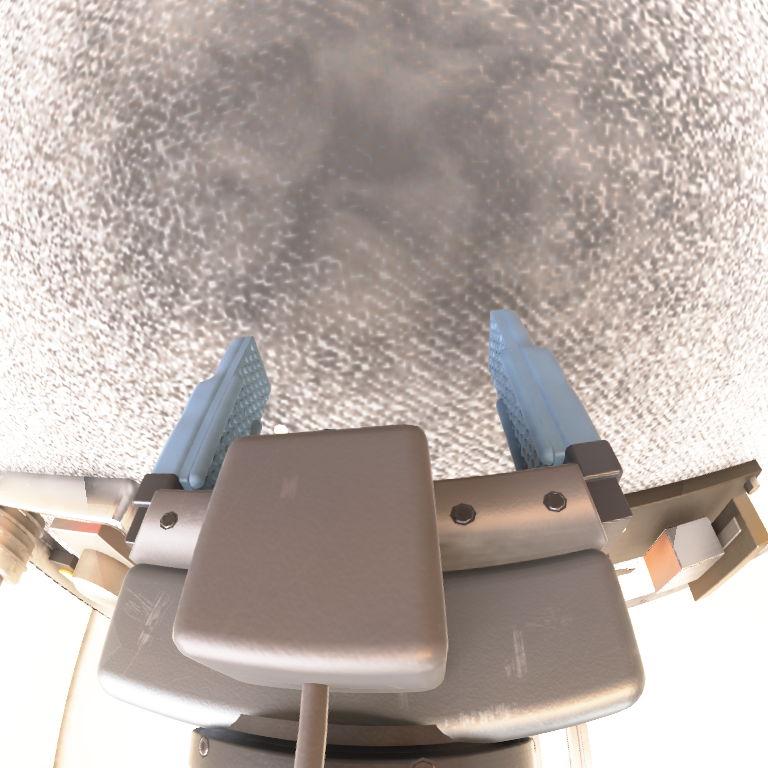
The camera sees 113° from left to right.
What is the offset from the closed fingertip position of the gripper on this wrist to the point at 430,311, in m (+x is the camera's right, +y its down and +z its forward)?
(0.027, -0.022, 0.030)

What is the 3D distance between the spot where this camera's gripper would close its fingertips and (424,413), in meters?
0.083

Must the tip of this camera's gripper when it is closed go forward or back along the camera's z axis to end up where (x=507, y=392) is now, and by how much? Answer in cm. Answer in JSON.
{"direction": "back", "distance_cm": 2.7}

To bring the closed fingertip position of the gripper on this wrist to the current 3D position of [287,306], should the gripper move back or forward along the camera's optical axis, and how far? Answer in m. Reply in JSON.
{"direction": "forward", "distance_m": 0.027}

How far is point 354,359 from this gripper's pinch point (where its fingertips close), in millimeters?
49

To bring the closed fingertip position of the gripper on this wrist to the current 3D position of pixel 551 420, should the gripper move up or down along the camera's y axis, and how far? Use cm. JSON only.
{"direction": "down", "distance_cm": 2.3}

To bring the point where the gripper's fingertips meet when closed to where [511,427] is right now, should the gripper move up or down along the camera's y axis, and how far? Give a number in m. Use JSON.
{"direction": "down", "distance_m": 0.028}

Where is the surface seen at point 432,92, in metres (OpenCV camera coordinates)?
(0.019, -0.116, 0.124)

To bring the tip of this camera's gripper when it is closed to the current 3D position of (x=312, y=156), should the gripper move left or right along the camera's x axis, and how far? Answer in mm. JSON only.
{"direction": "left", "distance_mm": 25}

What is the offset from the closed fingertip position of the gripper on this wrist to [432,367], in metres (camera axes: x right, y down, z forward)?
(0.031, 0.005, 0.051)

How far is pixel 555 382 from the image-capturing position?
0.107 meters

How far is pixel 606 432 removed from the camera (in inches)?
9.55

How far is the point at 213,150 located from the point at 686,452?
39.4 centimetres

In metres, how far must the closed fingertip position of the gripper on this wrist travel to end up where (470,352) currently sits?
0.067

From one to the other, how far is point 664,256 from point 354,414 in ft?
0.655

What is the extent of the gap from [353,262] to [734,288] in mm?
234

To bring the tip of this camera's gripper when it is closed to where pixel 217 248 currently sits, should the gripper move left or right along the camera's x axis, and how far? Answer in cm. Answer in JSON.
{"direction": "left", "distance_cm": 7.4}

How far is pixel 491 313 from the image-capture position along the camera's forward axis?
144 millimetres

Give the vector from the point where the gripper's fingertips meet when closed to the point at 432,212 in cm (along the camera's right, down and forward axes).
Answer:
(2.5, -6.1, -0.1)

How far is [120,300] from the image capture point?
0.586 ft
